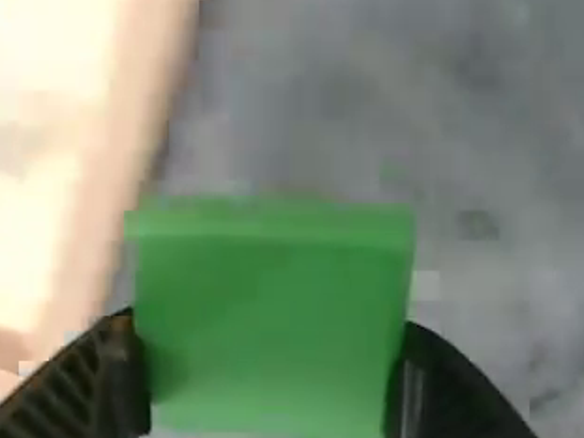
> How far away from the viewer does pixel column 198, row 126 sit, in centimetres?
14.2 centimetres
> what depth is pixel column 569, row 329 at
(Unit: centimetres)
16.1 centimetres
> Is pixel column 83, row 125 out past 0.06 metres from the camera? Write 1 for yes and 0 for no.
1
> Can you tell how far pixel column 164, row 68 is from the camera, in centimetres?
12.9 centimetres
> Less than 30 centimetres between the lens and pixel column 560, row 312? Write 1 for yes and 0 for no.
1
